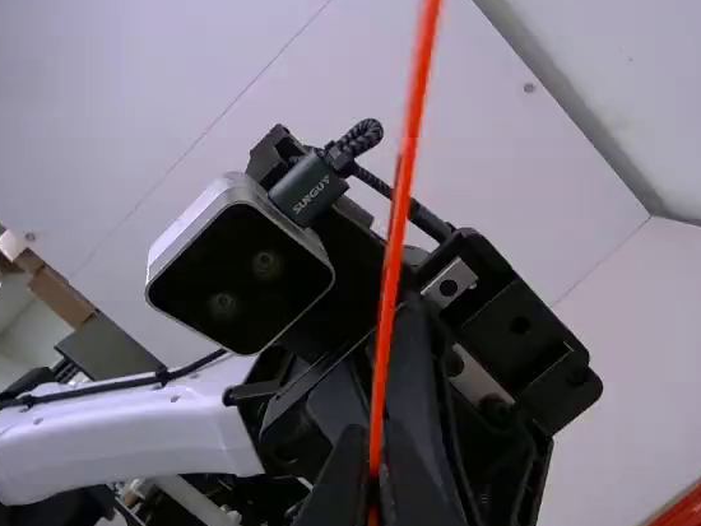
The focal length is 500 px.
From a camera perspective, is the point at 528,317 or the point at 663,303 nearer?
the point at 528,317

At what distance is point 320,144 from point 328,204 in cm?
65.7

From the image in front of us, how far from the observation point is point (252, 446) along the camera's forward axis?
27.1cm

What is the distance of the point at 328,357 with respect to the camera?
0.172m

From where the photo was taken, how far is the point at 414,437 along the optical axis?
0.118 m

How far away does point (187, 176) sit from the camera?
0.796 metres

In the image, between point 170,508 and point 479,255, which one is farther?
point 170,508

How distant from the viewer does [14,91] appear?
76.9 centimetres

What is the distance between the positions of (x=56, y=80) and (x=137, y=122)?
0.424 ft

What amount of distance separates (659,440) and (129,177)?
0.796m

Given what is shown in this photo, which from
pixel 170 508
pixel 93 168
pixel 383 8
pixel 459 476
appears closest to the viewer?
pixel 459 476

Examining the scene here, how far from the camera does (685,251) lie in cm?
68.8

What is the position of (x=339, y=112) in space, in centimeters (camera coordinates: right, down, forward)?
(-1.6, -23.2, 77.4)

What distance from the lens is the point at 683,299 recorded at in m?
0.622

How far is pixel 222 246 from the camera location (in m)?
0.139

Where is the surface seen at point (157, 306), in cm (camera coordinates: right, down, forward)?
(-5.4, 1.2, 14.1)

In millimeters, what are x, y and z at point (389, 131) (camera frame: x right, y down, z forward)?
(61, -205, 781)

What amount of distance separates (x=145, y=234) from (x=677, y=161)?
31.46 inches

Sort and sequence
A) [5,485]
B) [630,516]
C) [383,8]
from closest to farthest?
[5,485] < [630,516] < [383,8]

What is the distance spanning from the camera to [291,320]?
15.5 cm

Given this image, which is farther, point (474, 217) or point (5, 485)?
point (474, 217)

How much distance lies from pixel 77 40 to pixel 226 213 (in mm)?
785
